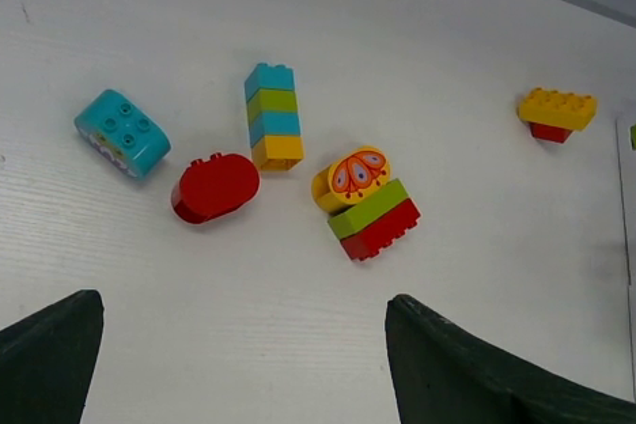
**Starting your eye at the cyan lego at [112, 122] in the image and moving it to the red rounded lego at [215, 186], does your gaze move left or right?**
right

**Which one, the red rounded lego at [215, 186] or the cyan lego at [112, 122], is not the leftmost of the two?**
the red rounded lego

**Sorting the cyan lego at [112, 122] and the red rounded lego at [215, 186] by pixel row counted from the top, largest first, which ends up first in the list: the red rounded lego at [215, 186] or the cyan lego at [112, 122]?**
the red rounded lego

